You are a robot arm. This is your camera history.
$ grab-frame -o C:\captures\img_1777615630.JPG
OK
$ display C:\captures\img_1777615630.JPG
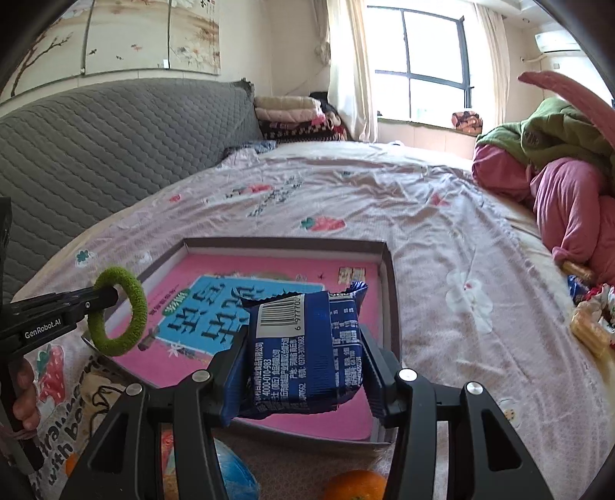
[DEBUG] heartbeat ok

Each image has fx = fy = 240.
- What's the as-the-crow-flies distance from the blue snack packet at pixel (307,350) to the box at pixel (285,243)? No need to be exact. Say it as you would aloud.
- nine inches
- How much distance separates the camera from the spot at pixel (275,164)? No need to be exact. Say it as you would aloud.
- thirty-two inches
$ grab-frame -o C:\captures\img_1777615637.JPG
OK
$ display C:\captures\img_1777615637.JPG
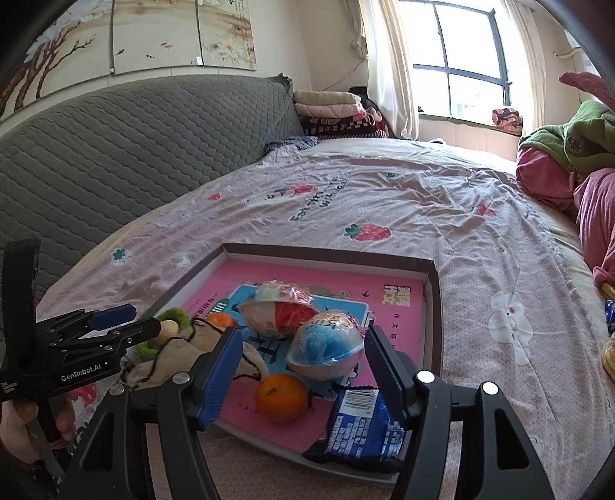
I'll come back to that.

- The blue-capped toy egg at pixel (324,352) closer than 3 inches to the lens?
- no
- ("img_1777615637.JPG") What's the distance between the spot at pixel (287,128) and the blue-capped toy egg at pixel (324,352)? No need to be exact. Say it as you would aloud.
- sixty-five inches
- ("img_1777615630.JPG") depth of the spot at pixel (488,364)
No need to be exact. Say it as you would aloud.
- six inches
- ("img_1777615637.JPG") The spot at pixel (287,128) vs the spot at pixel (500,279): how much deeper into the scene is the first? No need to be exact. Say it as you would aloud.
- forty-seven inches
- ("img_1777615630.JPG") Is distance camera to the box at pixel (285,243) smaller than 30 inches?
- yes
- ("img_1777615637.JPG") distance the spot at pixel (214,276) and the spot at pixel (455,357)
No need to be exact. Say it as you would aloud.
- thirteen inches
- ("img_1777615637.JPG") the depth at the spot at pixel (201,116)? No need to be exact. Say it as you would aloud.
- thirty-three inches
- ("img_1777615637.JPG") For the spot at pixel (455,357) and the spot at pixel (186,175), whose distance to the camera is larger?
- the spot at pixel (186,175)
